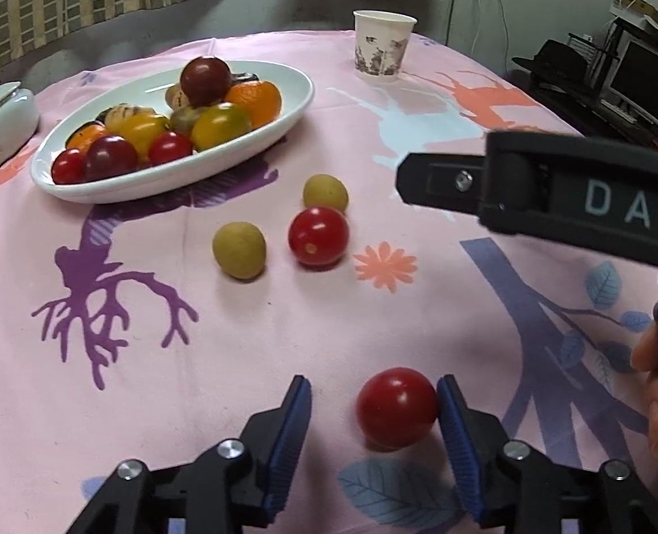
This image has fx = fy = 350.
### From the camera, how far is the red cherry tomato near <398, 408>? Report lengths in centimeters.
10.5 cm

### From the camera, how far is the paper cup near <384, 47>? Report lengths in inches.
13.2 in

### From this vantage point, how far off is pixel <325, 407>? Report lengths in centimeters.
12.9 cm

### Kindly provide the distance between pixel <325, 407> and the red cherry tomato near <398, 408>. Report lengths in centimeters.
3.6 cm

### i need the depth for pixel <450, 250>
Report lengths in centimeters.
19.0 cm

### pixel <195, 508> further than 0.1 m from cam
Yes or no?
no

